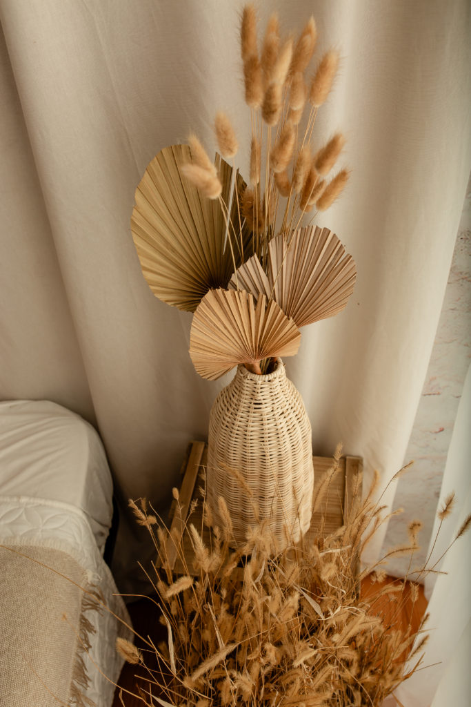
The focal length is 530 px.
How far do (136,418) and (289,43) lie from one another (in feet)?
2.88

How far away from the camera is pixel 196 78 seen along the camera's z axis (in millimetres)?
847

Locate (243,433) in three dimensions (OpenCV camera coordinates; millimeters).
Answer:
(12, 127, 842)

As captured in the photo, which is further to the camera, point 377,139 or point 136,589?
point 136,589

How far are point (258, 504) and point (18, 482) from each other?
1.67ft

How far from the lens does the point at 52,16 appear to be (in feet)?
2.62

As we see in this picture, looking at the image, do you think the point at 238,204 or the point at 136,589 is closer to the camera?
the point at 238,204

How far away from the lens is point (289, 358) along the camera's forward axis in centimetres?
108

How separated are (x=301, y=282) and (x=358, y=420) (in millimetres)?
496

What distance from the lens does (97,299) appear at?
107 cm

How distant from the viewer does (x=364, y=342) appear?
106 cm

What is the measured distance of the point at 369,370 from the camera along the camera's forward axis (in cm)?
108

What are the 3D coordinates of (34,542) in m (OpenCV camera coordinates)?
(-0.37, 0.35, 0.98)

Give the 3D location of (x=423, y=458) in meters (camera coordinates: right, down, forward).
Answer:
(0.45, 0.25, 1.27)

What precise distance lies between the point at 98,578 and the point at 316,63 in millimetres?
997

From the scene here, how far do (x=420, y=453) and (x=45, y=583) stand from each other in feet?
2.81

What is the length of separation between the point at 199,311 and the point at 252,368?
16cm

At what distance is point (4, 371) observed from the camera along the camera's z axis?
127cm

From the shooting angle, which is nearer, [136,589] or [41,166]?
[41,166]

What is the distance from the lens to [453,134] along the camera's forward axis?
2.64 ft

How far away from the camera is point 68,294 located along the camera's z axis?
107cm

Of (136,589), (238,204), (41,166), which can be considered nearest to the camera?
(238,204)

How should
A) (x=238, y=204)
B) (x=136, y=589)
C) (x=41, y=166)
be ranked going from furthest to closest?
(x=136, y=589) → (x=41, y=166) → (x=238, y=204)
